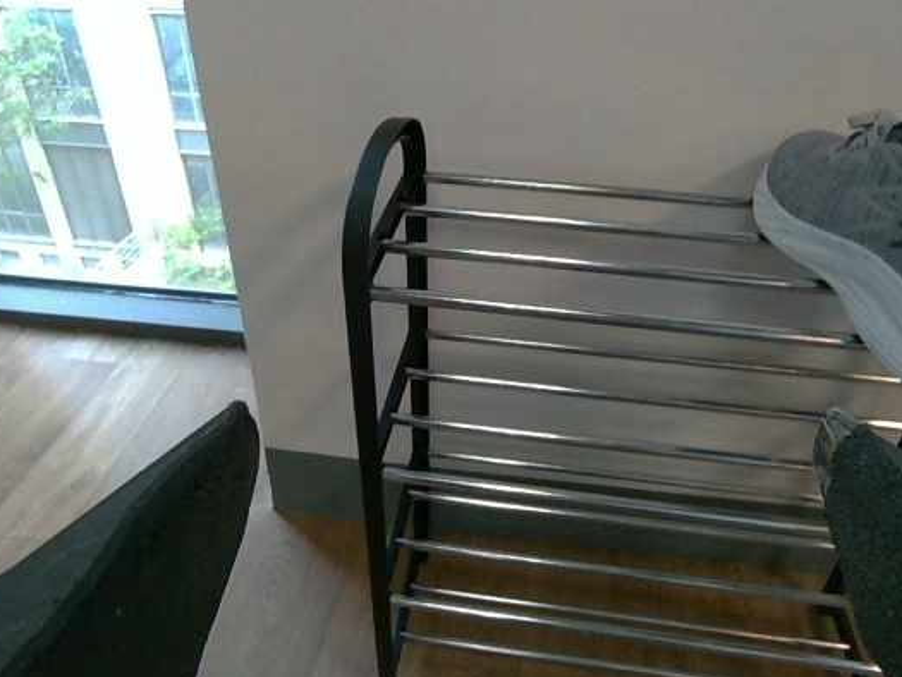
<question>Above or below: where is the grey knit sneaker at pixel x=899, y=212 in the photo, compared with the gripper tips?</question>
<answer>The grey knit sneaker at pixel x=899, y=212 appears above the gripper tips in the photo.</answer>
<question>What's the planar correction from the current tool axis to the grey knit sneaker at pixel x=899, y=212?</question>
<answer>It's 21.6 centimeters to the right and 7.6 centimeters down in the gripper's frame.</answer>
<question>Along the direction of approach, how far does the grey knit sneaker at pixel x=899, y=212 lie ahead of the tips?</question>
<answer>Around 24.8 centimeters forward.</answer>
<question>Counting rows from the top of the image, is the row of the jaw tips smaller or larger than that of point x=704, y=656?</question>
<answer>The row number is smaller for the jaw tips.</answer>
